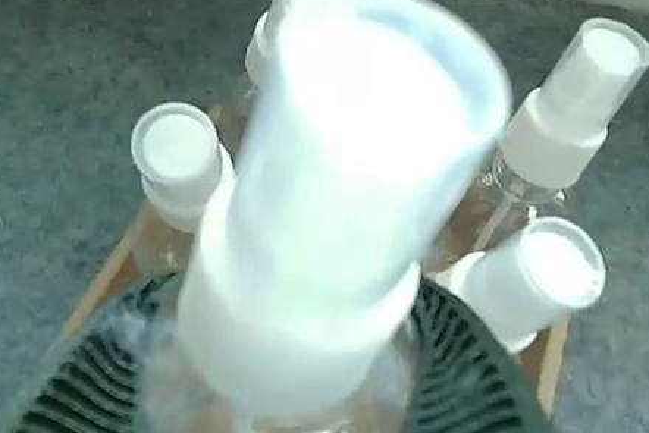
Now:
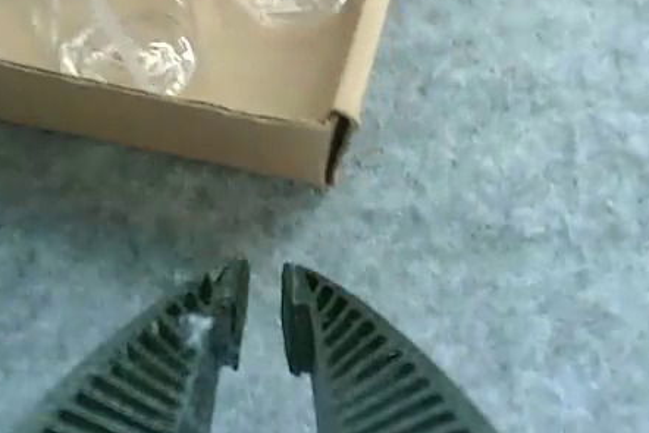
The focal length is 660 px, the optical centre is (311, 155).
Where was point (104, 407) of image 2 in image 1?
on the gripper
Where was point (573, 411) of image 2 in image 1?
out of view
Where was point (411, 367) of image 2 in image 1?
on the gripper
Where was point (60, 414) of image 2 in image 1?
on the gripper
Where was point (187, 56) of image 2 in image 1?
out of view
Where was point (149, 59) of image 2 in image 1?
out of view
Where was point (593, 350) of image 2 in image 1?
out of view
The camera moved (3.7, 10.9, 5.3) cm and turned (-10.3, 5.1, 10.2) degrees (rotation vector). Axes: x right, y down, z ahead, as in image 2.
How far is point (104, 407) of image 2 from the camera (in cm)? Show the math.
Same point in image 1: it moves with the camera, so can't triangulate
Depth ≈ 8.9 cm
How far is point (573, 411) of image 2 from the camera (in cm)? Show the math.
Same point in image 1: out of view, so can't triangulate
Depth ≈ 15.2 cm
